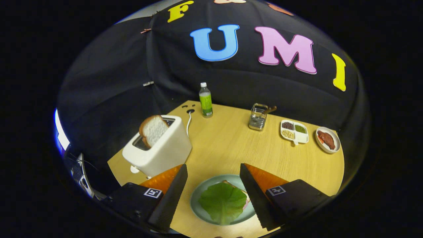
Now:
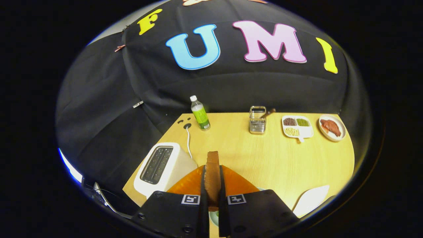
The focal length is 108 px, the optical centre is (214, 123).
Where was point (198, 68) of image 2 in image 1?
[213, 61]
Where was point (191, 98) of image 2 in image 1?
[202, 84]
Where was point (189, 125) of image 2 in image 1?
[193, 110]
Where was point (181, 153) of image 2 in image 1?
[180, 128]
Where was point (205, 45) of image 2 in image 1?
[225, 41]
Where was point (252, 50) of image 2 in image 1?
[267, 54]
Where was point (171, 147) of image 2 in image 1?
[172, 120]
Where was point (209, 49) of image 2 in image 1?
[227, 45]
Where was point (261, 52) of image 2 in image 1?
[275, 57]
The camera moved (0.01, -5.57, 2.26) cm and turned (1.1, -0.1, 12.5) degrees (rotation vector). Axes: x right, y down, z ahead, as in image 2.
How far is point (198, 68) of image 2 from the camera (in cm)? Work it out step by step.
Same point in image 1: (213, 61)
Lens distortion: too large to triangulate
Estimated depth ≈ 56.2 cm
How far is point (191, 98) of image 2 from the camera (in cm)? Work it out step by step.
Same point in image 1: (202, 84)
Lens distortion: too large to triangulate
Estimated depth ≈ 49.6 cm
